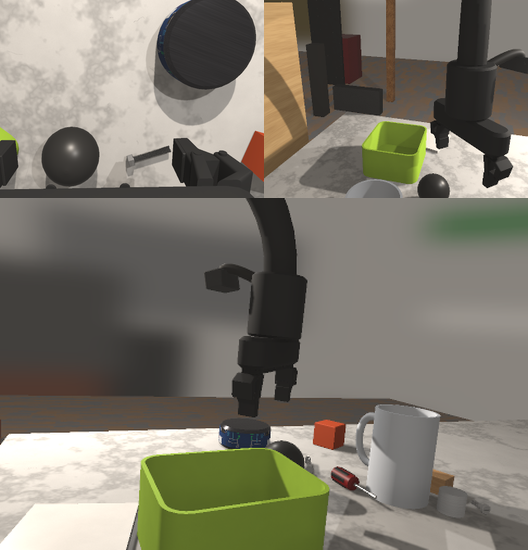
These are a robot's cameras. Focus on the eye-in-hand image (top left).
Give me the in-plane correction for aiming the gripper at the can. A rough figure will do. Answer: The move is 10 centimeters right and 7 centimeters up.
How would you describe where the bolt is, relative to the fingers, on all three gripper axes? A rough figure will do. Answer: About 5 centimeters right, 5 centimeters down and 8 centimeters forward.
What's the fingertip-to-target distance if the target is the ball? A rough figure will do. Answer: Close to 5 centimeters.
